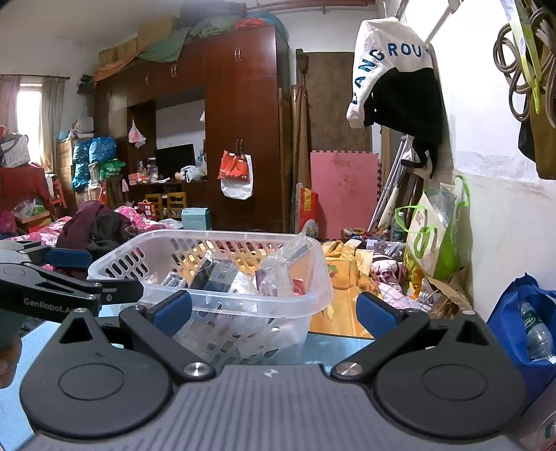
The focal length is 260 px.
Question: What is the depth value of point (274, 20)? No need to be exact.
Answer: 2.1 metres

Question: Find the distance between point (302, 170) and the camera. No need to be exact.
Answer: 2.7 metres

Question: Order point (200, 292) and point (186, 116) by distance to the camera: which is closest?
Answer: Point (200, 292)

Question: Give the 3D distance separating point (194, 57) and point (186, 116). No need to be exact.
Answer: 0.9 metres

Question: Work out how far point (194, 57) is from the camera's viewpoint. No need to be exact.
Answer: 2.2 metres

Question: I'd like to know the distance between point (336, 29) and point (200, 292). No need to be exact.
Answer: 3.3 metres

Question: How far is point (382, 141) from me, looking through this camera? No need to be exact.
Answer: 2.6 metres

